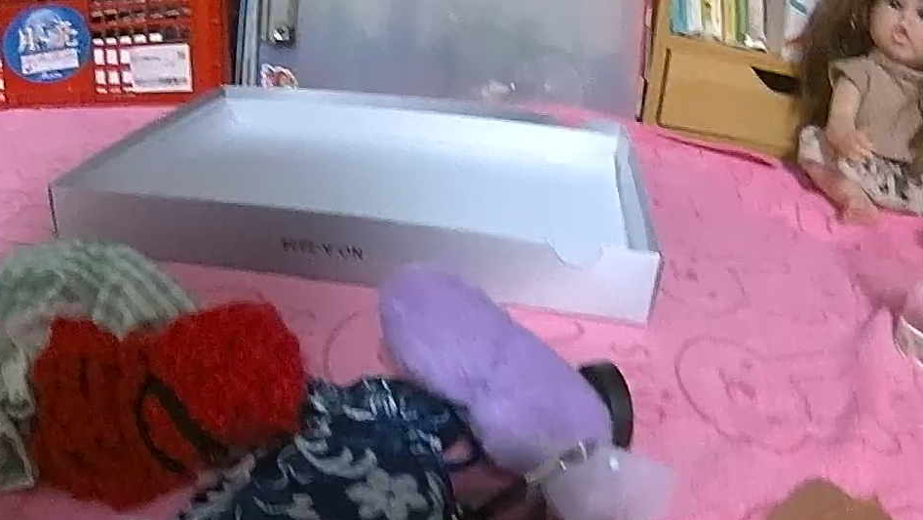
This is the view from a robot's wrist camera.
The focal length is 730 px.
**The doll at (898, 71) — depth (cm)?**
Depth: 45.4 cm.

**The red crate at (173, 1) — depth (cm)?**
Depth: 56.5 cm.

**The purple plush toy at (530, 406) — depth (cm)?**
Depth: 19.7 cm.

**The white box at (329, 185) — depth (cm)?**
Depth: 42.2 cm.

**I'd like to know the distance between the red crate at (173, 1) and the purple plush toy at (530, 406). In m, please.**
Just about 0.544 m.

